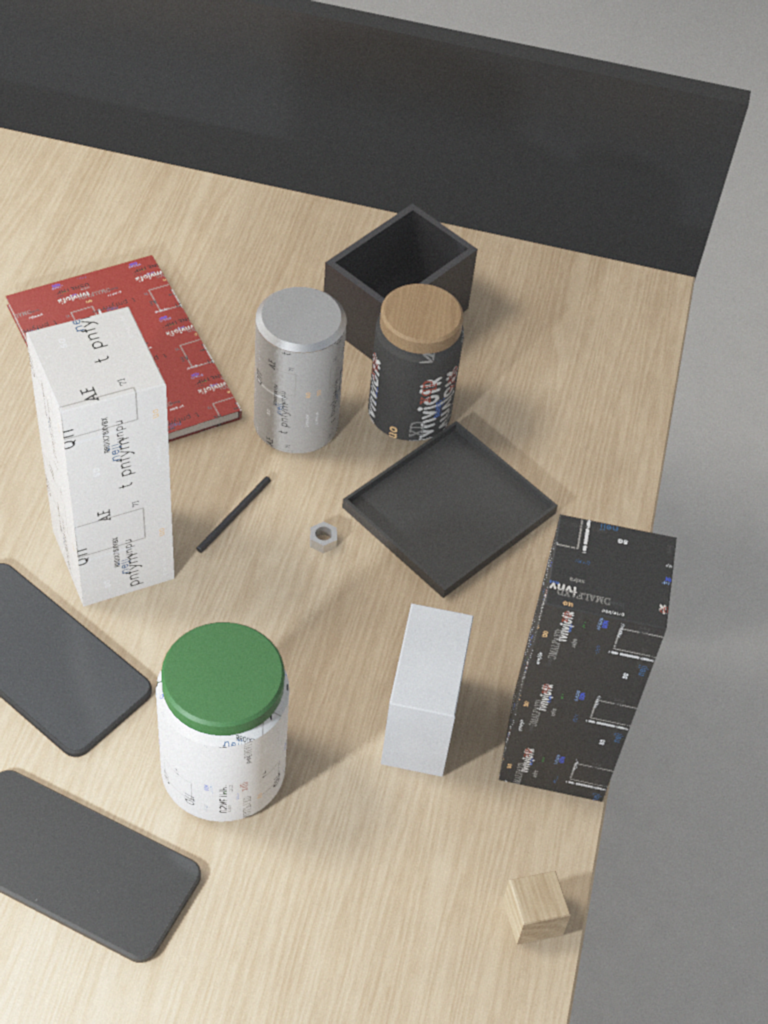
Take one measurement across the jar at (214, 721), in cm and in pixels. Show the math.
Physical size ≈ 7.9 cm
Edge pixels: (158, 721), (287, 721)
Size in the image = 287 - 158 = 129 px
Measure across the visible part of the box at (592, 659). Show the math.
Physical size ≈ 7.6 cm
Edge pixels: (527, 643), (649, 674)
Size in the image = √((649 - 527)² + (674 - 643)²) = 126 px
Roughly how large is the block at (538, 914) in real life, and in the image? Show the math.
Physical size ≈ 4.1 cm
Edge pixels: (527, 876), (546, 937)
Size in the image = √((546 - 527)² + (937 - 876)²) = 64 px
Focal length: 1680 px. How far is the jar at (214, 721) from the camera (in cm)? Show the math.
Depth = focal length · physical size / size in the image = 1680 · 7.9 / 129 = 102.9 cm
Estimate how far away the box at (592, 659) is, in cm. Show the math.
Depth = focal length · physical size / size in the image = 1680 · 7.6 / 126 = 101.3 cm
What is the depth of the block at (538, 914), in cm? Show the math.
Depth = focal length · physical size / size in the image = 1680 · 4.1 / 64 = 107.6 cm
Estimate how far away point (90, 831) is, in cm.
107.8
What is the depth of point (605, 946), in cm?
183.7
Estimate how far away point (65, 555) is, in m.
1.204
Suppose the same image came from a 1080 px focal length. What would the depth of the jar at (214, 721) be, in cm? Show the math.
Depth = focal length · physical size / size in the image = 1080 · 7.9 / 129 = 66.1 cm
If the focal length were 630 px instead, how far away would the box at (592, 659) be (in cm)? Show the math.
Depth = focal length · physical size / size in the image = 630 · 7.6 / 126 = 38.0 cm
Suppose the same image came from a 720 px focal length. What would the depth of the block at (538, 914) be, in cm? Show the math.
Depth = focal length · physical size / size in the image = 720 · 4.1 / 64 = 46.1 cm
